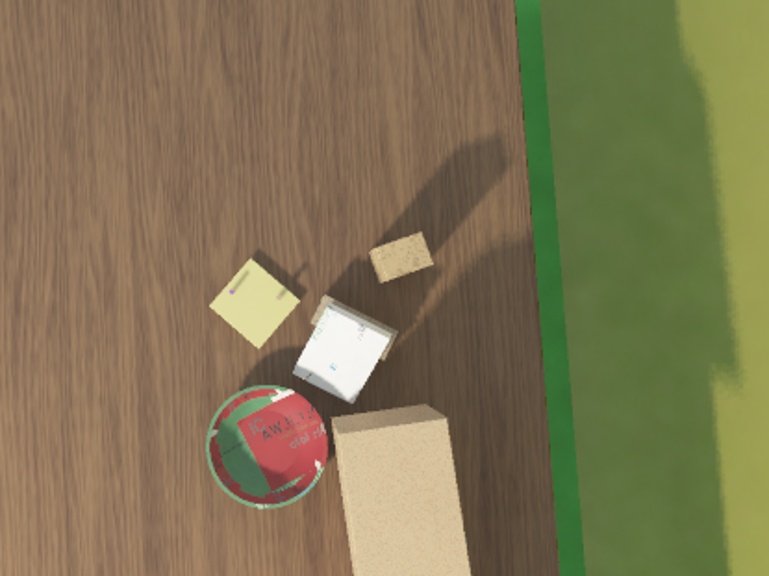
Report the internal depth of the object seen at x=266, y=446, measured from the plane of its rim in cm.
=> 2.8
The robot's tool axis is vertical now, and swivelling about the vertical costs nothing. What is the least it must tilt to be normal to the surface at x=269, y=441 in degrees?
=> 0
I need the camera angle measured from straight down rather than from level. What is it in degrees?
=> 5
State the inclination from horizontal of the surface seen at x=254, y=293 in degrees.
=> 0
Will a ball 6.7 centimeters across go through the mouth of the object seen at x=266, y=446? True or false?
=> True
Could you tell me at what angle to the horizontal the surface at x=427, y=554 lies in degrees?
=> 0
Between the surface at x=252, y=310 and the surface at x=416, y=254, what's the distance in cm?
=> 17.5
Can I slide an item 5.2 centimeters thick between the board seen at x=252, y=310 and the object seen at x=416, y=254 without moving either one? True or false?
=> True
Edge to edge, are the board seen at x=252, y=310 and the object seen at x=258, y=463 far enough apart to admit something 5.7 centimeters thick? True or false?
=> False
